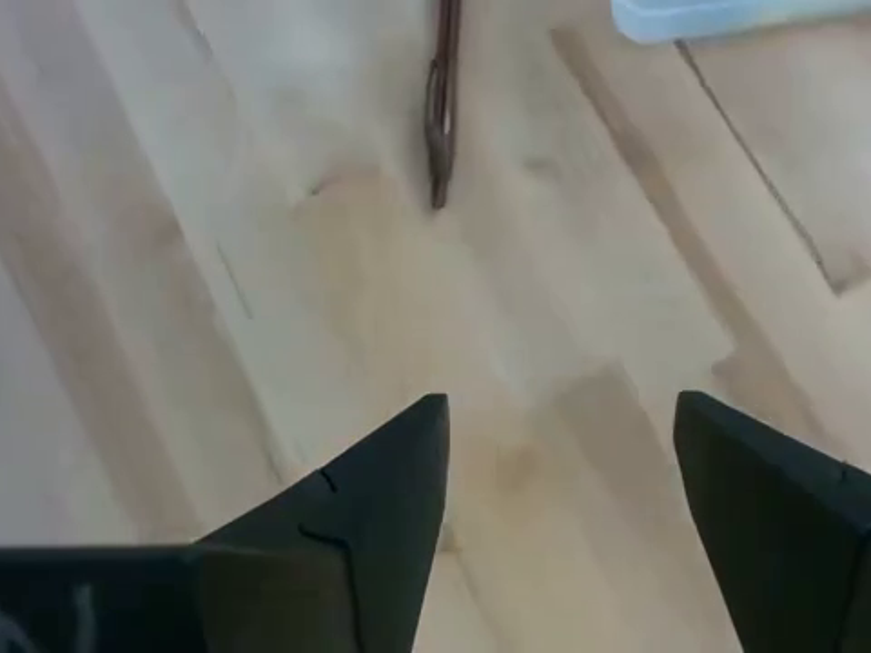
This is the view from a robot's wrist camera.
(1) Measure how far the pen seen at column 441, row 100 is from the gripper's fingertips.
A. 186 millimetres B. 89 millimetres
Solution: A
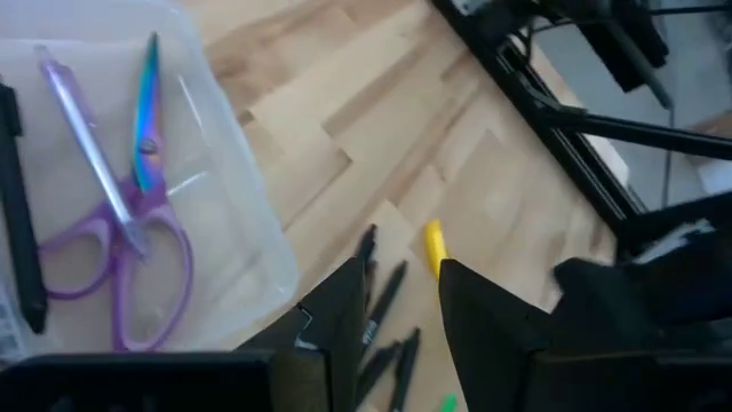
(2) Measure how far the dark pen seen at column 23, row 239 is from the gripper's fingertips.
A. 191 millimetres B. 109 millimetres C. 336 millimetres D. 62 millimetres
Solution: A
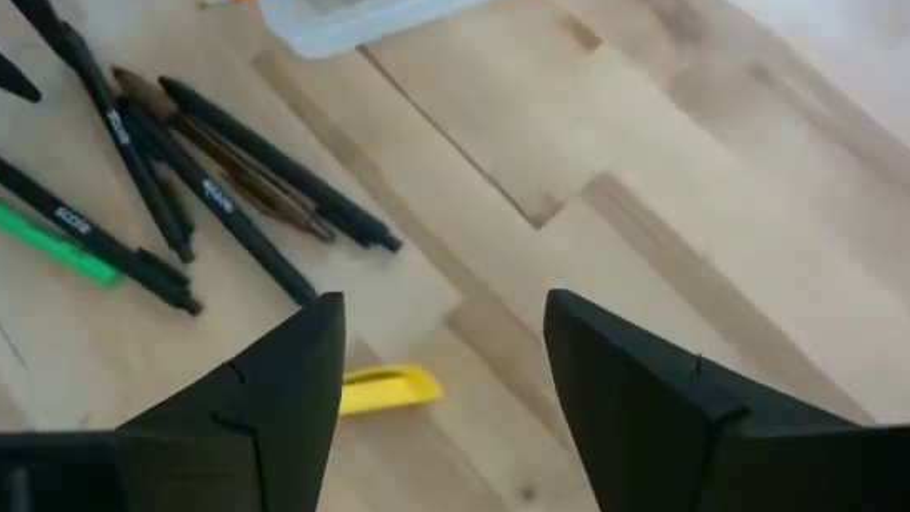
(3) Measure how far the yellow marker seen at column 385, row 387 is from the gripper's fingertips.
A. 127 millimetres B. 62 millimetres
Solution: A
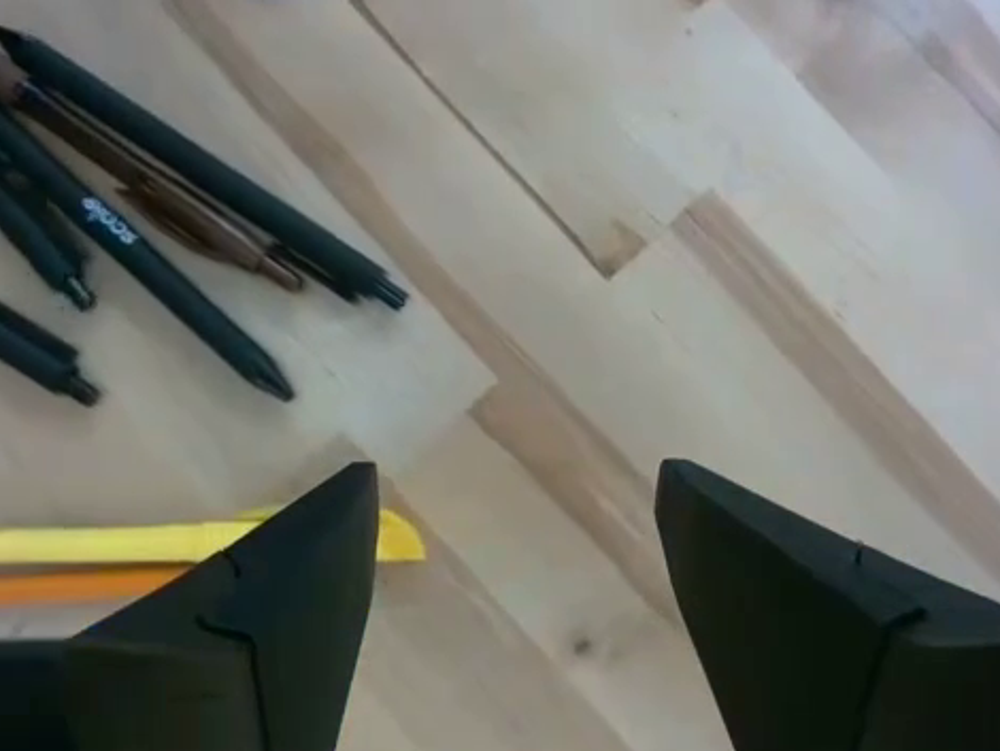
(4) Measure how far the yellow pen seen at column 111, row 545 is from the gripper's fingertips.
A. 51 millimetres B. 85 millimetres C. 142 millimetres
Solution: C
